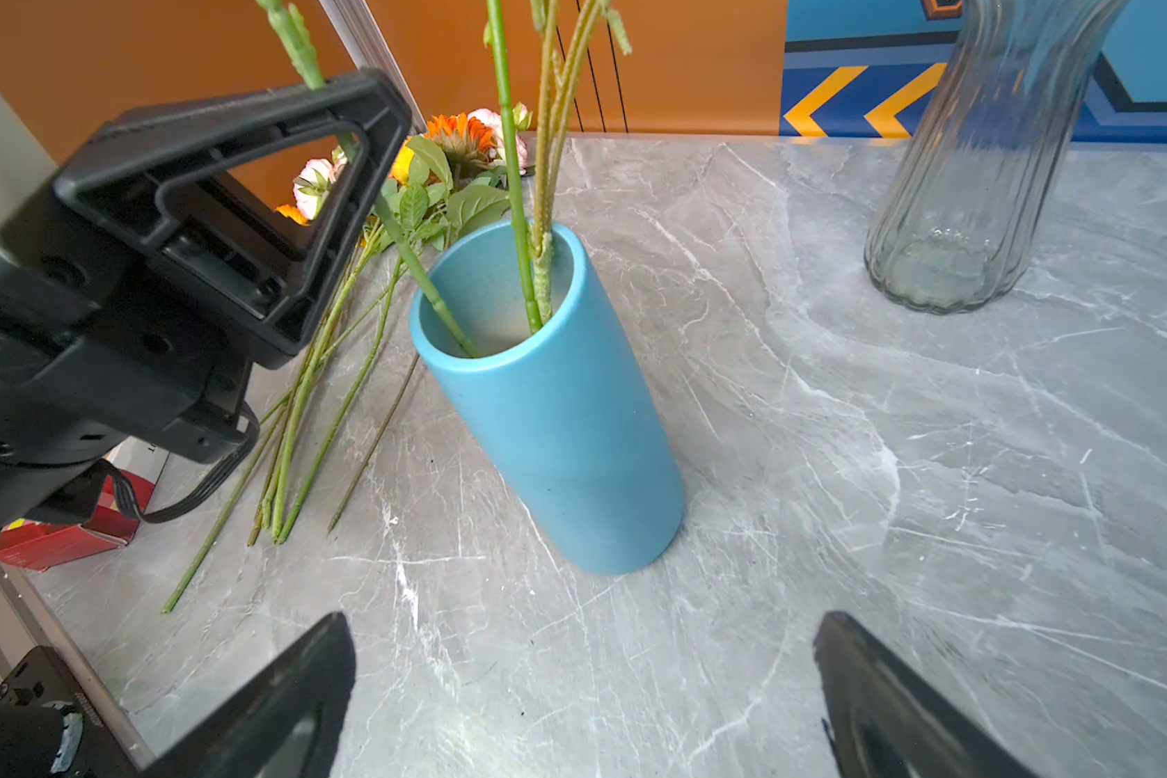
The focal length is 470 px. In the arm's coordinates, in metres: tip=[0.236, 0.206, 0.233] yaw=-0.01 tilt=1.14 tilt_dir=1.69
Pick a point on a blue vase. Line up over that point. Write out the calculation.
Blue vase: pixel (567, 427)
Going straight down, the gripper lands at: (686, 711)
Offset right in the picture ≈ -0.019 m
Offset up in the picture ≈ 0.077 m
Picture right, in the arm's axes = (cos(yaw), sin(yaw)) = (cos(-0.01), sin(-0.01)) = (1.000, -0.010)
Picture up, in the arm's axes = (-sin(yaw), cos(yaw)) = (0.010, 1.000)
Move = offset right × picture right + offset up × picture up = -0.019 × (1.000, -0.010) + 0.077 × (0.010, 1.000) = (-0.018, 0.077) m
Goal = tip + move = (0.236, 0.206) + (-0.018, 0.077) = (0.218, 0.283) m
Distance to move = √((-0.018)² + 0.077²) = 0.079 m
Lined up before the move (within 0.02 m)? 0.079 ≥ 0.02, so no
